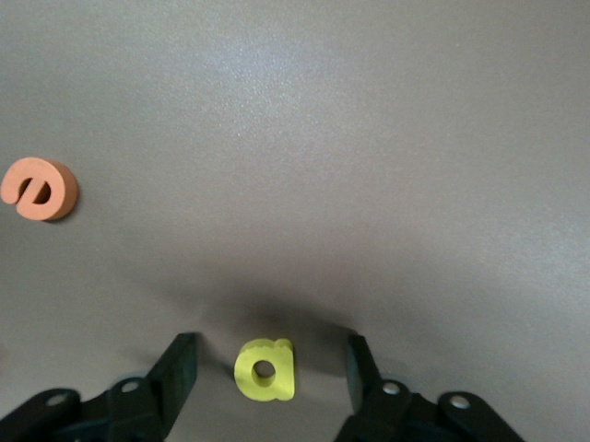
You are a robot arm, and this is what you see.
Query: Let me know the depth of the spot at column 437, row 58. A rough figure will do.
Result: Looks like 0.14 m.
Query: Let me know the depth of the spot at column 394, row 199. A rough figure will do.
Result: Looks like 0.15 m.
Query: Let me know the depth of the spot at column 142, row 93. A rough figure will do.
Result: Looks like 0.15 m.
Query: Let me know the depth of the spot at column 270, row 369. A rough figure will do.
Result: Looks like 0.15 m.
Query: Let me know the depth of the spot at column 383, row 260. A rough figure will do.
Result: Looks like 0.15 m.
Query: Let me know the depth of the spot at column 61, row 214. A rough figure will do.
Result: Looks like 0.15 m.
